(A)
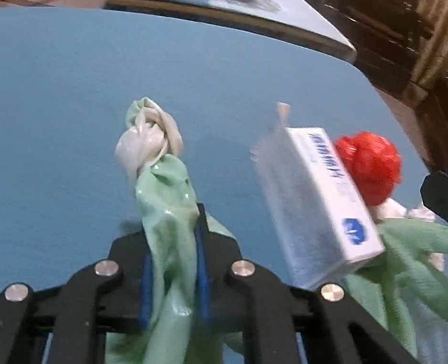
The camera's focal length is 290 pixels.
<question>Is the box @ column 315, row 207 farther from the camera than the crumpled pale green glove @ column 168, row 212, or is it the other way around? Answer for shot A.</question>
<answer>box</answer>
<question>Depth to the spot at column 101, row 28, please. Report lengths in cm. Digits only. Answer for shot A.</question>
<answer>35.1</answer>
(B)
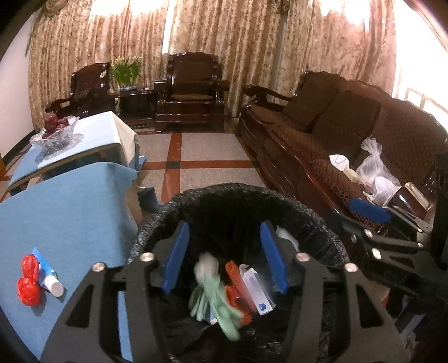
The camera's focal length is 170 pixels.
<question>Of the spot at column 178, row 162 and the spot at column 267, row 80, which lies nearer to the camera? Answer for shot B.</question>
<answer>spot at column 178, row 162</answer>
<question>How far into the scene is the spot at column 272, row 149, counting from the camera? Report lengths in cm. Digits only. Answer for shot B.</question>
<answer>106.1</answer>
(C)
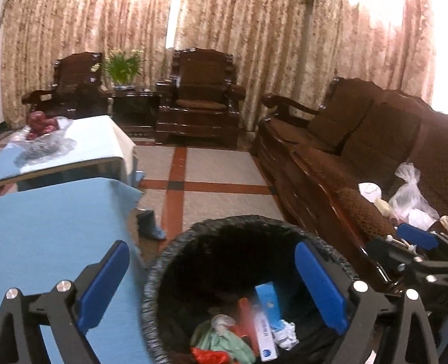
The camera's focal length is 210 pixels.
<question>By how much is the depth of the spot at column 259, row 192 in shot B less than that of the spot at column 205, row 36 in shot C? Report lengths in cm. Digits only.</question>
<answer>181.8</answer>
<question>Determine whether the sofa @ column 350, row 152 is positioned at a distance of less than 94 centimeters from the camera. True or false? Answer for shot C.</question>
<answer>False</answer>
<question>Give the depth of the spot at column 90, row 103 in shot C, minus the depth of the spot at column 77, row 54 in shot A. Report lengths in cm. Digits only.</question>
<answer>157.0</answer>
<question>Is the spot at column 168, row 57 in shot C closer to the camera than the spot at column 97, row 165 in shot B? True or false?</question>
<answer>False</answer>
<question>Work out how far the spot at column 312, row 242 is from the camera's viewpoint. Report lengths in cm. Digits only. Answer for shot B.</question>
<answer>26.9</answer>
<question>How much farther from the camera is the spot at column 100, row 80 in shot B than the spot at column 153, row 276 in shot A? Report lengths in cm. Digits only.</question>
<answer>153.0</answer>
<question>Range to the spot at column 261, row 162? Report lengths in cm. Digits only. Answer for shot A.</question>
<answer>22.2</answer>
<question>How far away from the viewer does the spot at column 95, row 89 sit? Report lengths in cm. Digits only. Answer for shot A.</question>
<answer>25.9</answer>
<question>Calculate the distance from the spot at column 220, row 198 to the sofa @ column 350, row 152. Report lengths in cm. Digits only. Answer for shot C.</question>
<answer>93.6</answer>
